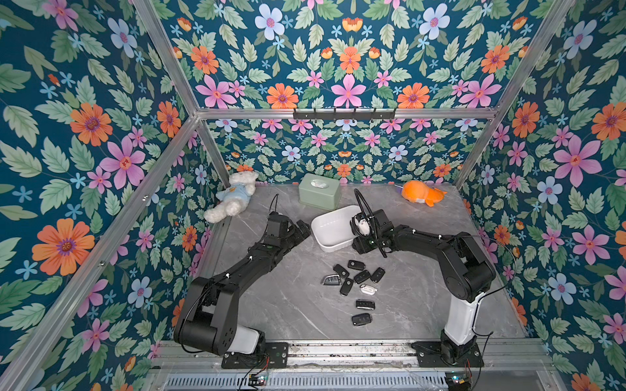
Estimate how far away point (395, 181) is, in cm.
125.0
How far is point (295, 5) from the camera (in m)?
0.695
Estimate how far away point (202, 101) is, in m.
0.919
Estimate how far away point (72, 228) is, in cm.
52.4
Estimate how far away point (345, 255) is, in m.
0.978
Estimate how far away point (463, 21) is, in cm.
72.5
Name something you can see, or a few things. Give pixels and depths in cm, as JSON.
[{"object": "black VW car key", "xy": [346, 287], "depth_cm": 89.0}, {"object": "black car key", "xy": [377, 276], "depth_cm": 90.6}, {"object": "black hook rail", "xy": [299, 113], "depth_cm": 93.8}, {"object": "black car key", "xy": [366, 304], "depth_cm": 83.6}, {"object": "orange plush toy", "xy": [414, 190], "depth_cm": 110.1}, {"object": "green tissue box", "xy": [316, 191], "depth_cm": 107.8}]
